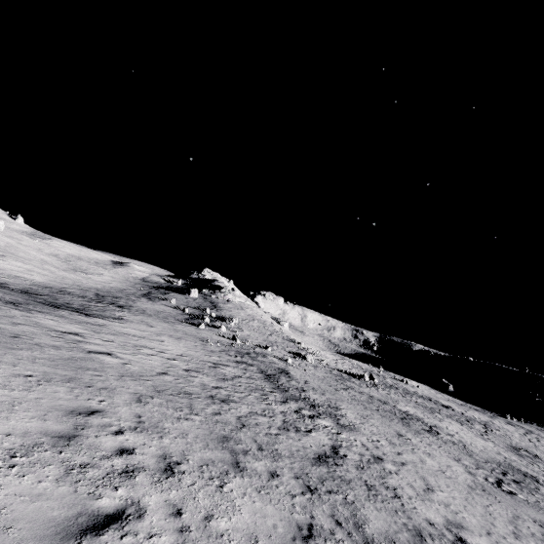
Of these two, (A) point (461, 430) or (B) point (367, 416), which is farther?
(A) point (461, 430)

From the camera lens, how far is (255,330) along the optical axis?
73.4 meters

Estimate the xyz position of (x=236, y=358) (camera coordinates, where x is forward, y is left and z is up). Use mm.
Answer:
(32729, 3700, -9067)

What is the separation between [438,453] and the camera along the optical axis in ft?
66.1

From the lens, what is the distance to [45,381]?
883 cm

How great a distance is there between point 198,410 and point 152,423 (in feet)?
9.95

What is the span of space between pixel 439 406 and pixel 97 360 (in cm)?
5908

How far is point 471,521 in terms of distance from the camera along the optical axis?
432 inches

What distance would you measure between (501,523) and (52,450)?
50.6ft

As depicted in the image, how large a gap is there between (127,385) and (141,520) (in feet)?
23.4

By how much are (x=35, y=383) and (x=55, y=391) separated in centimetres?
57

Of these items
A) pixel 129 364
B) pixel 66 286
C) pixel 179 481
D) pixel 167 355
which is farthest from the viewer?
pixel 66 286

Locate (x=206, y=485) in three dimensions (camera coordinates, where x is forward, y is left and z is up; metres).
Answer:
(6.72, 1.39, -4.56)

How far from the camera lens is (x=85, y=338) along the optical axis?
645 inches

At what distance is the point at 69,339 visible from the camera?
14.9 metres

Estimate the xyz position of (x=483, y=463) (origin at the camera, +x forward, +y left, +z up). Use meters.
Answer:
(21.87, -14.66, -13.34)

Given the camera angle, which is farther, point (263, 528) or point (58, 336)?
point (58, 336)

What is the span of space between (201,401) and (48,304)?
66.3ft

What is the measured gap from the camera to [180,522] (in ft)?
17.3

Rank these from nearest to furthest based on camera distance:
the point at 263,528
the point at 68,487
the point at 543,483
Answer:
the point at 68,487, the point at 263,528, the point at 543,483

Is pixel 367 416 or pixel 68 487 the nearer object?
pixel 68 487

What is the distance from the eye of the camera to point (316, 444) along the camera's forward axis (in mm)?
13264

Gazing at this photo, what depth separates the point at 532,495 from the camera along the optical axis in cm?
1770
